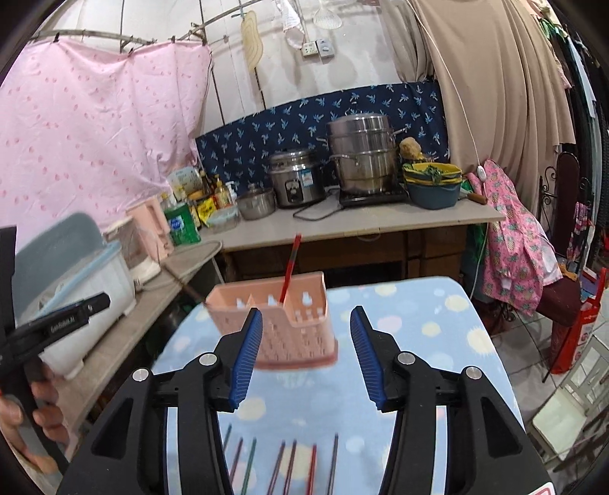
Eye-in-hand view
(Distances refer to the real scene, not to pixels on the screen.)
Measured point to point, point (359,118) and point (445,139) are 52 centimetres apart.
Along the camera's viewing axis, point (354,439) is 24 centimetres out.
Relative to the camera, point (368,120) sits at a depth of 76 centimetres.
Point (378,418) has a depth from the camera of 25 centimetres.
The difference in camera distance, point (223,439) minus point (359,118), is -50 centimetres.
